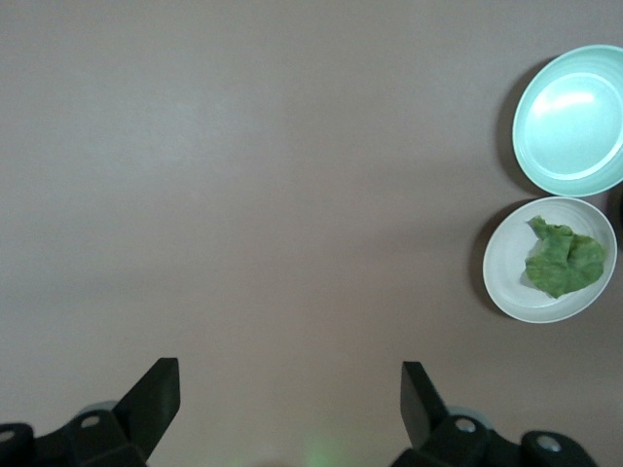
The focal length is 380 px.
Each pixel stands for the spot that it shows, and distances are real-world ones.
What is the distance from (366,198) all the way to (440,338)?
0.861 ft

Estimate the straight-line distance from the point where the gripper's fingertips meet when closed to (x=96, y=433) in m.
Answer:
0.081

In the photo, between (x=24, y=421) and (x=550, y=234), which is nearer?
(x=550, y=234)

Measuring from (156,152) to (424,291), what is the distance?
457 mm

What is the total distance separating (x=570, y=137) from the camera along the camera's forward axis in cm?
53.2

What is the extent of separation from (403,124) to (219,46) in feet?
0.901

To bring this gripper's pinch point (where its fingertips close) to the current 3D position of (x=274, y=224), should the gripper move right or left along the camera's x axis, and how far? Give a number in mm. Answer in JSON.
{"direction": "left", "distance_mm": 51}

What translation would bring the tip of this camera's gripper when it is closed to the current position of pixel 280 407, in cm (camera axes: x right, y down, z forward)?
(-4.8, 22.9, 48.2)

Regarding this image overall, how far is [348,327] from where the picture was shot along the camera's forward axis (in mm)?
610

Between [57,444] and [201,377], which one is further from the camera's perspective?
[201,377]

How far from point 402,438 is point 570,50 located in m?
0.658

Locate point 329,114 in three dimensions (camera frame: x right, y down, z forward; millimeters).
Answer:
(21, -174, 530)

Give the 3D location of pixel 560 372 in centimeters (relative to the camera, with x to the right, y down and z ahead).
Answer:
(41.4, 22.7, 63.0)

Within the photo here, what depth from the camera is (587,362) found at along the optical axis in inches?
24.65

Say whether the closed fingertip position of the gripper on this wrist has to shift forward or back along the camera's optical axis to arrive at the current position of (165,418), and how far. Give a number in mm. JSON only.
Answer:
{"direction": "back", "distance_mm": 27}

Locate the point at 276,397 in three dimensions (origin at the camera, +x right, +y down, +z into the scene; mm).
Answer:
(-64, 273, 641)

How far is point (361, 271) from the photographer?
58.7 centimetres

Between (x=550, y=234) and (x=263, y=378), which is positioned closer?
(x=550, y=234)

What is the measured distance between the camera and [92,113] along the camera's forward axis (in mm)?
530

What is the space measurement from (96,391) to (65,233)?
0.277 meters

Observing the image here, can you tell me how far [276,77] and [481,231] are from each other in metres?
0.375

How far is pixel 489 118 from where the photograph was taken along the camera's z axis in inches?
20.94

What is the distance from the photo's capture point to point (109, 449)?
89 millimetres

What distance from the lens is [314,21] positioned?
50.2 cm

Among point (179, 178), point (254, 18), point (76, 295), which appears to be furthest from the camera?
point (76, 295)

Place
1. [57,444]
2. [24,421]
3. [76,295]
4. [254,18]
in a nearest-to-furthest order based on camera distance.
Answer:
[57,444], [254,18], [76,295], [24,421]

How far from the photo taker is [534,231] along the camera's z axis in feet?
1.860
